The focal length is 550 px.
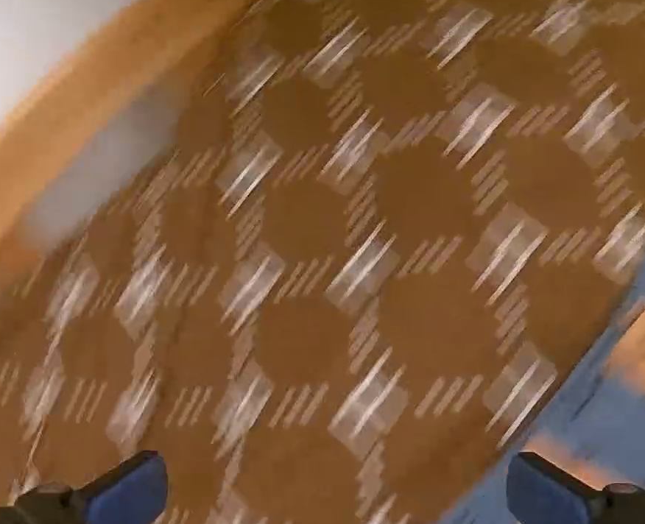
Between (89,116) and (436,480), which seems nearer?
(436,480)

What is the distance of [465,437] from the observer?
23.1cm

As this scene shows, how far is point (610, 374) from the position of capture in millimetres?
226

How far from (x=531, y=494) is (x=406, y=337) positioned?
136 mm

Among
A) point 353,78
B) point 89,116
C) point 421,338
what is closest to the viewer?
point 421,338

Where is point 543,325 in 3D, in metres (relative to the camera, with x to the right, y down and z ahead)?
(0.105, 0.029, 0.244)

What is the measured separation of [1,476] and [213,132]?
260mm

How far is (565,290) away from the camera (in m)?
0.244

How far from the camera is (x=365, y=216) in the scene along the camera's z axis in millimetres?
284

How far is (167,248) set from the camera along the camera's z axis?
0.329 m

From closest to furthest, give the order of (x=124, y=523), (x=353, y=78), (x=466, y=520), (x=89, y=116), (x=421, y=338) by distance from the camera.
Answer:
(x=124, y=523)
(x=466, y=520)
(x=421, y=338)
(x=353, y=78)
(x=89, y=116)

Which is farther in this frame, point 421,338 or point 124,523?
point 421,338

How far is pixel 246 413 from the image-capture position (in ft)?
0.851

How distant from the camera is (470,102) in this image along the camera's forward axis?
27.6 centimetres

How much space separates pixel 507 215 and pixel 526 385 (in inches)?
3.28

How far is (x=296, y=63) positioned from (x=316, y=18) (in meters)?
0.036

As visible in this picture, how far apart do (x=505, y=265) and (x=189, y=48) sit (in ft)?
0.931

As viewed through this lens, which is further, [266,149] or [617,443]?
[266,149]

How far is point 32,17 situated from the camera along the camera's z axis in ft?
1.185

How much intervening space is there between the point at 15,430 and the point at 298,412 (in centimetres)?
19.1

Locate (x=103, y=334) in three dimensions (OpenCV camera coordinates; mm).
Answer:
(-137, 43, 317)

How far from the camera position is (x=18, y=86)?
1.218 feet

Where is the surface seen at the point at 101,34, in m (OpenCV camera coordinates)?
(-0.160, -0.169, 0.349)
